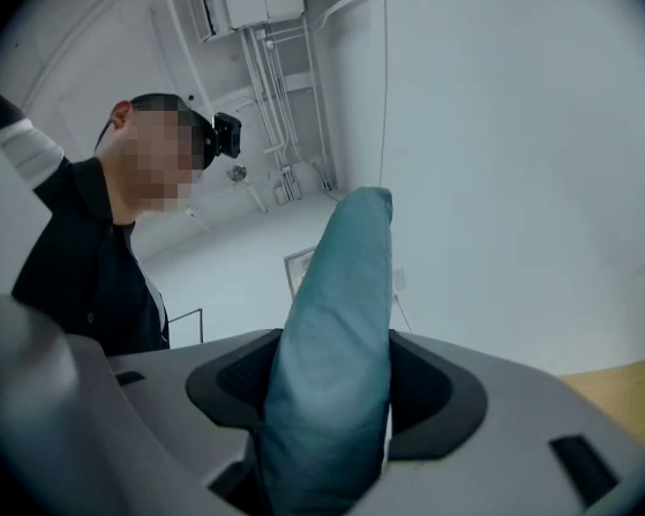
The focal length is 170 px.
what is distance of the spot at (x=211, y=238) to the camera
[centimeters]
212.9 cm

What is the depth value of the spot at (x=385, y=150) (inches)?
38.3 in

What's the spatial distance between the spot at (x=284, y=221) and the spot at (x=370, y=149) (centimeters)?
138.2 cm

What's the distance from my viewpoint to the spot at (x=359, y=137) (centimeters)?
123.6 cm

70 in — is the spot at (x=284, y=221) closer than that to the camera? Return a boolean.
false

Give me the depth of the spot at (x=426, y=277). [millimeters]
1068 mm

